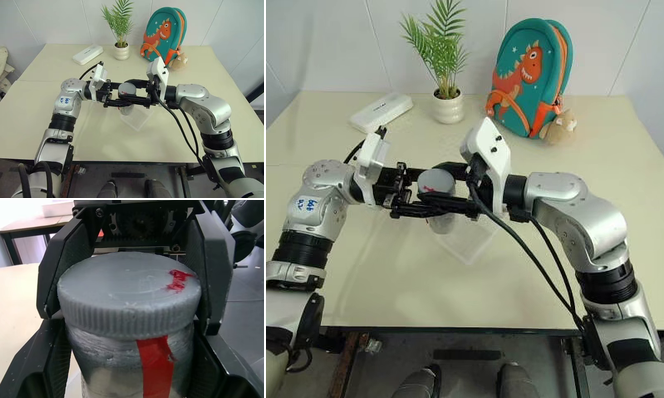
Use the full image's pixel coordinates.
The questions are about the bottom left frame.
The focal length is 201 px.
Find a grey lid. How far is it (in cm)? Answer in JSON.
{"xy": [127, 293], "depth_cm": 6.1}
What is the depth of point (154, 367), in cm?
6.1
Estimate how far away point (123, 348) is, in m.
0.059
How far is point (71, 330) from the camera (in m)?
0.068
